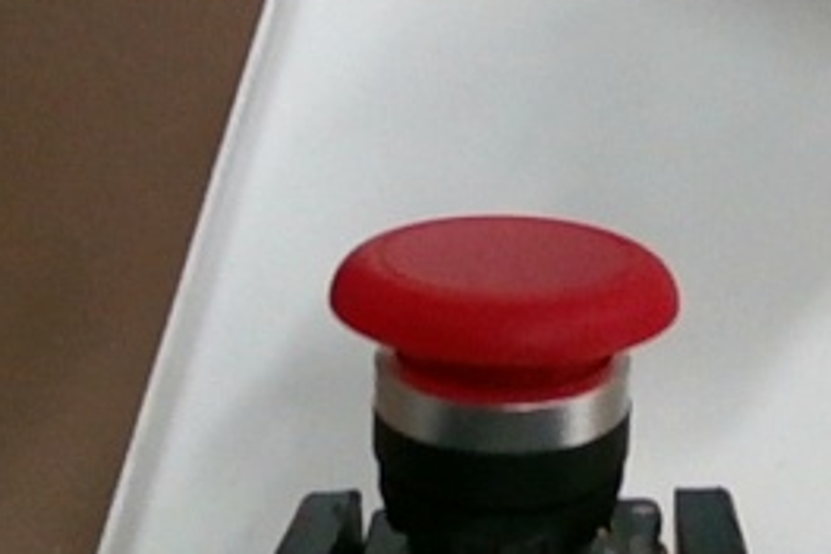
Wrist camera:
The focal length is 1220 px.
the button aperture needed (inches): 1.5
